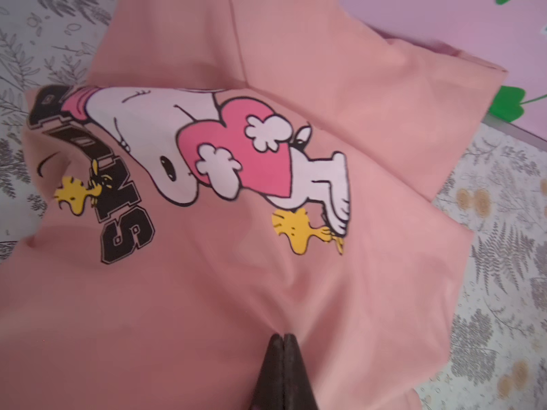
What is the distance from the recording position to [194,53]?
182 mm

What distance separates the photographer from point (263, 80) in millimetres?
178

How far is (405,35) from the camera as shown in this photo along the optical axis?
0.867 feet

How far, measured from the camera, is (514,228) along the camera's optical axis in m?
0.333

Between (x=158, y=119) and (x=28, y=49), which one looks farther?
(x=28, y=49)

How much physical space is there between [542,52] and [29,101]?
0.493 meters

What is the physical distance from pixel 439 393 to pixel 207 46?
1.364ft

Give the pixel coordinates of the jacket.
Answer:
(214,284)

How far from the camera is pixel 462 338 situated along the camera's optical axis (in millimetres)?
277

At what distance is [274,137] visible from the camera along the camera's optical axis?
0.481 feet

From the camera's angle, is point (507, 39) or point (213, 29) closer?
point (213, 29)

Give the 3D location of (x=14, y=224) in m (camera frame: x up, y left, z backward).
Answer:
(-0.012, 0.172, -0.161)

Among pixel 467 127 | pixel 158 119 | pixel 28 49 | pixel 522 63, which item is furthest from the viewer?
pixel 522 63

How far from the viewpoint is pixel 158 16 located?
0.183 meters

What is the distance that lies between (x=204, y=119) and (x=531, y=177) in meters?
0.514

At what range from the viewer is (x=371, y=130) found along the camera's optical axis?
0.217m

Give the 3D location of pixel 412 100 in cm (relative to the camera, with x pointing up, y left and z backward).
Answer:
(9.6, -13.8, -22.4)

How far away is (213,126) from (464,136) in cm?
26.7
